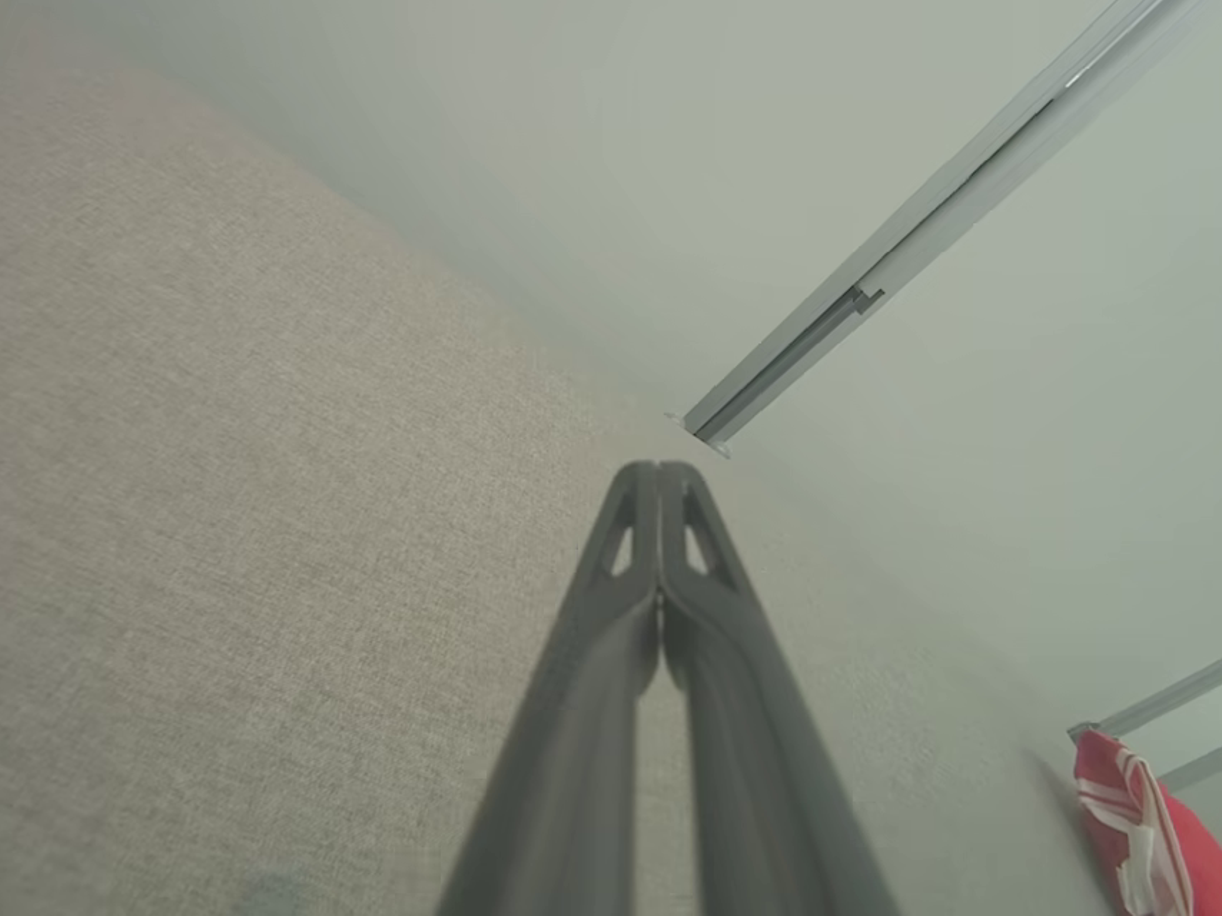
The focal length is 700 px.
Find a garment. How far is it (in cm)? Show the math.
Pixel: (1149, 830)
Opposite edges: (1106, 864), (1191, 811)
Size in pixels = sqrt((1191 - 1106)**2 + (864 - 811)**2) = 100 px
True size ~ 7.0 cm
Distance from the camera = focal length * true size / size in pixels = 700 * 7.0 / 100 = 49.0 cm
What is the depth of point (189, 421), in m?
0.224
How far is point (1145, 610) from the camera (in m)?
1.126
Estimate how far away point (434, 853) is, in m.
0.189
